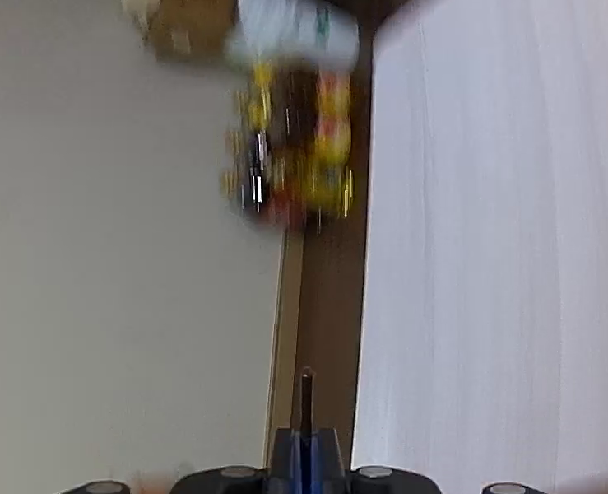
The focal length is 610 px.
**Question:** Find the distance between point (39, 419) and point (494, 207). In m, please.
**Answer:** 1.532m.

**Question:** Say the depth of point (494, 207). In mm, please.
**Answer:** 318mm.

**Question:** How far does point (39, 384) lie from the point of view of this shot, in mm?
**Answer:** 1545mm.

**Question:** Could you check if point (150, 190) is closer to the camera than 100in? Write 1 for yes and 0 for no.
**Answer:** 1

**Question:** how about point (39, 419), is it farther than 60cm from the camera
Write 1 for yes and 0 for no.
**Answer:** 1

